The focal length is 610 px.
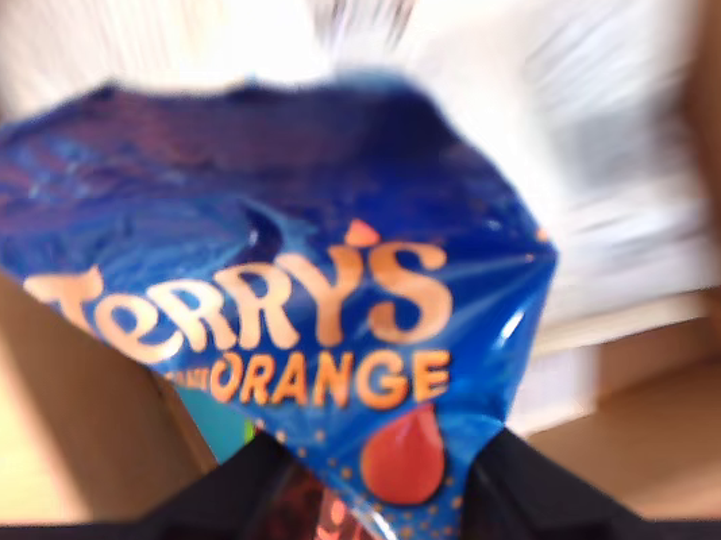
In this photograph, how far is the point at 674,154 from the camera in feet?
0.62

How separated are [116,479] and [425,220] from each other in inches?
5.47

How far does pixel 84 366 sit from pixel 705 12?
19.7 cm

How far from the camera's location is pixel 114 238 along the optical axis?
89mm

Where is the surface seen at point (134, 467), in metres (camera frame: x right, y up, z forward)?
(-0.069, -0.060, 0.188)

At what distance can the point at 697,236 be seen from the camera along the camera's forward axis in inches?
7.59

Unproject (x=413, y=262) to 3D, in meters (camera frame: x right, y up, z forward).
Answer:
(0.007, 0.001, 0.084)

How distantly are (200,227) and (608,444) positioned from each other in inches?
6.57

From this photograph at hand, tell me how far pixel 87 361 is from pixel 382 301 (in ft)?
0.45

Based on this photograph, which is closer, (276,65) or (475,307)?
(475,307)

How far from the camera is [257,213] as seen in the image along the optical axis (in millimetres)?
89

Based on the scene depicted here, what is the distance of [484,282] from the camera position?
0.270 ft

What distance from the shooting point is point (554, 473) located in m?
0.09

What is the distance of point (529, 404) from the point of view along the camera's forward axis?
203mm

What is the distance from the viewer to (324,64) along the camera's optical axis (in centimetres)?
15.9

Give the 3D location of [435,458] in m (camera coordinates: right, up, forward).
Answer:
(0.010, -0.026, 0.085)

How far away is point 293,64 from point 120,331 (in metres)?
0.10

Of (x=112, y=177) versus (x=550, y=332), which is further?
(x=550, y=332)

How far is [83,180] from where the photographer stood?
0.306 ft

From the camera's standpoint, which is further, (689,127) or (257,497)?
(689,127)
